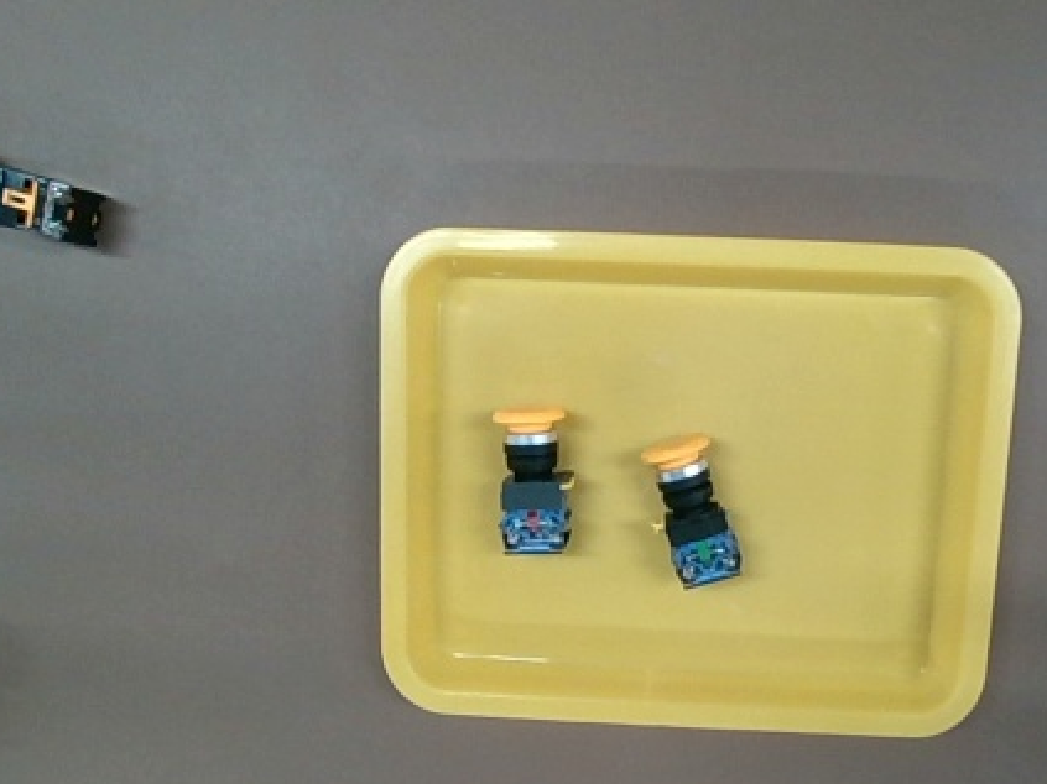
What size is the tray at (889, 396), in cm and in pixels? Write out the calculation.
True size ≈ 33.3 cm
Edge pixels: (379, 466), (1004, 496)
Size in pixels = √((1004 − 379)² + (496 − 466)²) = 626 px
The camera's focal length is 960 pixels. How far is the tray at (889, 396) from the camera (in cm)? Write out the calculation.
Depth = focal length × true size / size in pixels = 960 × 33.3 / 626 = 51.1 cm
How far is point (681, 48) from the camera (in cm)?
50.0
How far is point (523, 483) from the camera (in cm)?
51.3
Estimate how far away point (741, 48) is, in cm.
49.9
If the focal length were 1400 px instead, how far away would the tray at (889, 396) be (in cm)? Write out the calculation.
Depth = focal length × true size / size in pixels = 1400 × 33.3 / 626 = 74.5 cm
